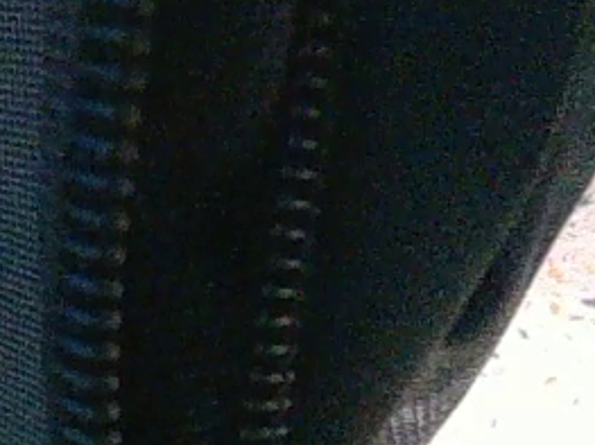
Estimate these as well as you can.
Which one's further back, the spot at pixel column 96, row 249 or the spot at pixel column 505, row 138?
spot at pixel column 505, row 138
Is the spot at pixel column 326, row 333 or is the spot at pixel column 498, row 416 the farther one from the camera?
spot at pixel column 498, row 416
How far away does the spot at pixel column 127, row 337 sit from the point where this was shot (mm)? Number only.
70
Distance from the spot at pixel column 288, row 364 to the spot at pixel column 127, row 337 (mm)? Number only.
15
